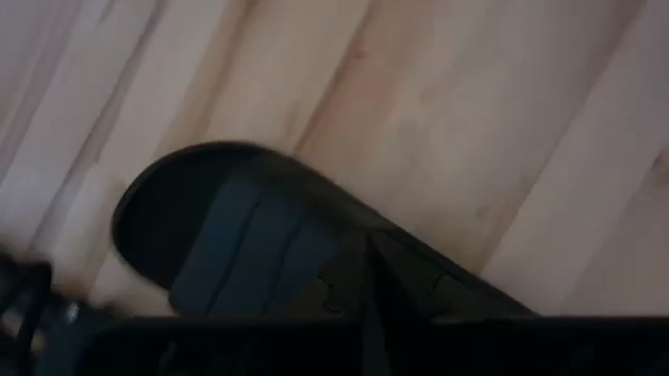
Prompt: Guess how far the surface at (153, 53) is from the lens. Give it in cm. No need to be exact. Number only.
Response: 25

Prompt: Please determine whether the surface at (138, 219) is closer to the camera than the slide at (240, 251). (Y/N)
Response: N

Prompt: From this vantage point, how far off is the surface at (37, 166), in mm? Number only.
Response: 269

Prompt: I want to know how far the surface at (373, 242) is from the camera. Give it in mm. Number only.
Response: 99

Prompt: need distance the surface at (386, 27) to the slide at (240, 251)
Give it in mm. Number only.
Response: 166

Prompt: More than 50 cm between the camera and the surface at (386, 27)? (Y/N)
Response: N

